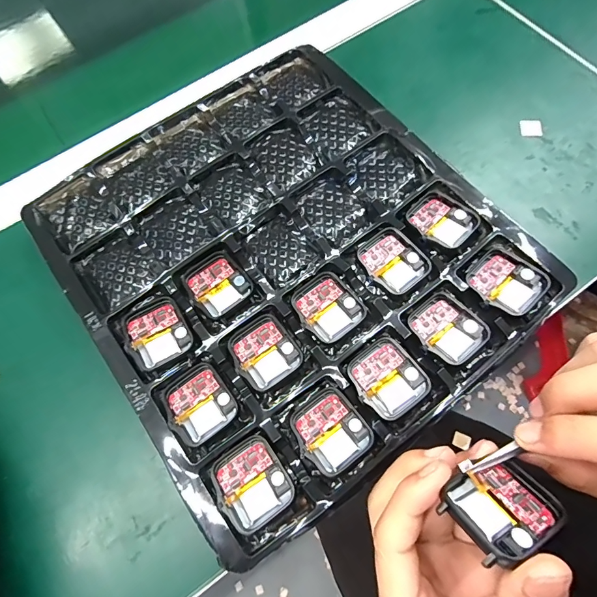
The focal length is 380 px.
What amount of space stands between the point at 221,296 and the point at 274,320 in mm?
40

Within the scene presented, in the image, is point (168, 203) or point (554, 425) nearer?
point (554, 425)

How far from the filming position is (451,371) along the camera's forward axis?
0.223 m

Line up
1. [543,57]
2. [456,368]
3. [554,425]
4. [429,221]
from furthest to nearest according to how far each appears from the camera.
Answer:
[543,57] > [429,221] > [456,368] > [554,425]

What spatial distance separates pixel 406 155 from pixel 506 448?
206mm

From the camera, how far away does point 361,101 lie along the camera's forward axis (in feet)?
0.955

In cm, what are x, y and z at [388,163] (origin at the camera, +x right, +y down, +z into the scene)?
(6.7, -10.0, 28.0)

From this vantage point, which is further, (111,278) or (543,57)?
(543,57)

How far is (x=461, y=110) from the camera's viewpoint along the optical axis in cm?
32.1

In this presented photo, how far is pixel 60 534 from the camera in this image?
0.223m

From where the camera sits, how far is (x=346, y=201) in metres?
0.272

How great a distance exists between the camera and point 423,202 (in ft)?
0.875

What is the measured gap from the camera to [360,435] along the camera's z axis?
0.212 metres

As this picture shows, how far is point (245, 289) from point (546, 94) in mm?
306

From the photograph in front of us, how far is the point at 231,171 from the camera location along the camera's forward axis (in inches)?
11.12

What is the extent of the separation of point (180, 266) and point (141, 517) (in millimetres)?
159

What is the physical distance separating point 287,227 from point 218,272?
0.194ft

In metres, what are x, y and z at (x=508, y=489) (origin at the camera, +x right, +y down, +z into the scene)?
(0.092, 0.084, 0.165)

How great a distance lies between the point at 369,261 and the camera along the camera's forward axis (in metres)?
0.249

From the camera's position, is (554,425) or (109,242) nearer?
(554,425)

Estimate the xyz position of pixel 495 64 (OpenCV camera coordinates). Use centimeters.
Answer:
(17.6, -20.9, 33.6)

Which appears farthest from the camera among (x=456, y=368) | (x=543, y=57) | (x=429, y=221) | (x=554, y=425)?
(x=543, y=57)

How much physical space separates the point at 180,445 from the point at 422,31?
410 mm
